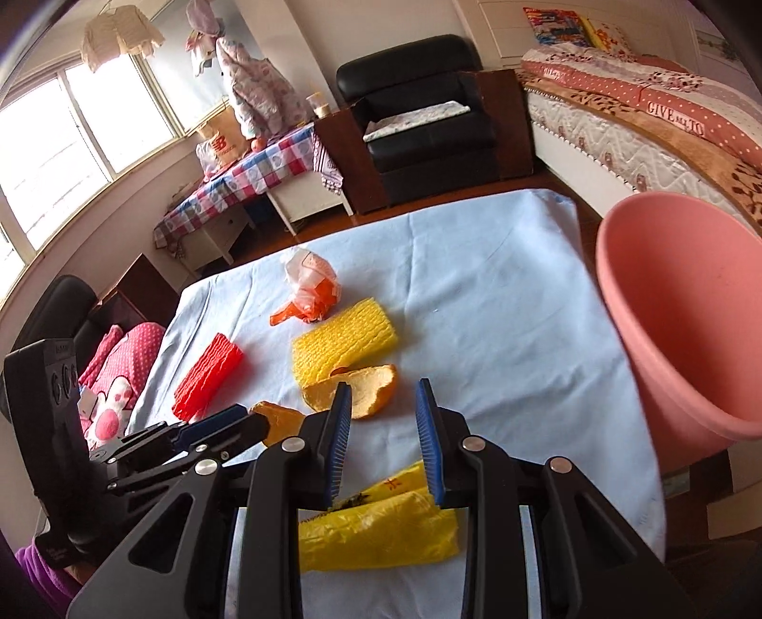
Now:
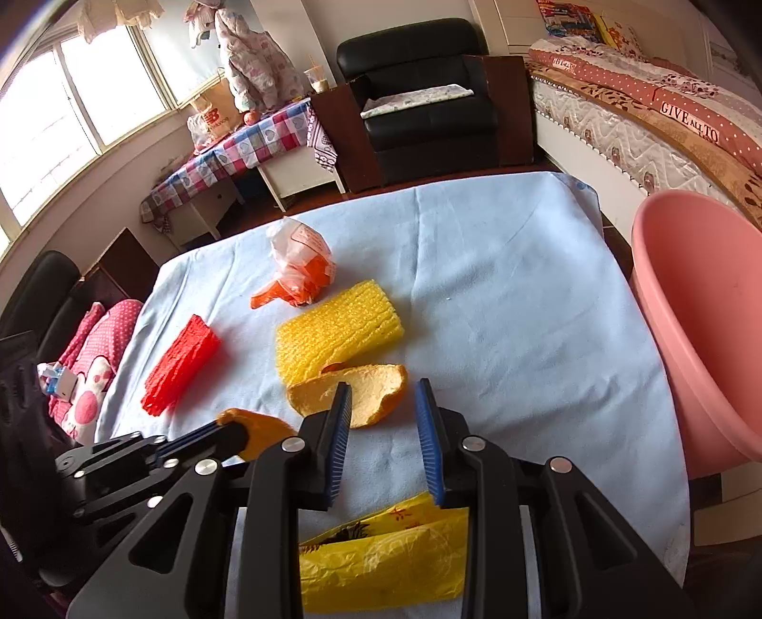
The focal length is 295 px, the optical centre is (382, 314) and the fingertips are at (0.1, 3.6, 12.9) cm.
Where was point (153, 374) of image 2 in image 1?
[182, 385]
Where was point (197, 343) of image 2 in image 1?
[223, 357]
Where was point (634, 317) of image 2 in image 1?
[599, 315]
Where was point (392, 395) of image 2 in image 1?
[385, 387]
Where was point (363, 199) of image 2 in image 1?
[364, 226]
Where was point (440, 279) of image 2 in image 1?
[429, 294]
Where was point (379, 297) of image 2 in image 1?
[377, 312]
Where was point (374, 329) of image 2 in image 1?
[372, 338]
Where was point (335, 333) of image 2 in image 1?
[340, 342]
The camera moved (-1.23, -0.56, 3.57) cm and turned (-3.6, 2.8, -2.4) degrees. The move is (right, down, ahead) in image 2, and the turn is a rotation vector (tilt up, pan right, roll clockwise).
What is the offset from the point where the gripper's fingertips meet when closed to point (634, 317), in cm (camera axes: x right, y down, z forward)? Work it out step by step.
In image 1: (599, 315)
Lens distortion: too large to triangulate
Estimated depth ≈ 12.1 cm
Right of the camera ≈ 14.3 cm
Down from the camera ≈ 0.2 cm
From the fingertips = (right, down, depth) − fingertips = (14.3, 0.2, 12.1) − (0.1, 3.6, 12.9) = (14.2, -3.4, -0.8) cm
Is that point where the fingertips would close? no
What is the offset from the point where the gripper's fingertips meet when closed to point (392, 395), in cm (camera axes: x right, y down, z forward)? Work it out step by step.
In image 1: (385, 387)
Lens distortion: small
Without the rotation = (385, 387) rotated by (3.6, -2.8, 2.4) degrees = (368, 367)
Shift in y = 367 − 395 = -28 px
Pixels from centre = 367 − 314 = 53 px
Depth = (focal length × move down − pixels from centre × move ahead) / shift = (295 × (-0.56) − 53 × 3.57) / (-28) = (-165.2 − 189.21) / (-28) = -354.41 / (-28) = 12.7 cm
Right of the camera = (x − centre x) × depth / focal length = (392 − 382) × 12.7 / 295 = 0.4 cm
Down from the camera = (y − centre y) × depth / focal length = (395 − 314) × 12.7 / 295 = 3.5 cm
From the fingertips = (right, down, depth) − fingertips = (0.4, 3.5, 12.7) − (0.1, 3.6, 12.9) = (0.3, -0.1, -0.2) cm
Is that point where the fingertips would close? yes
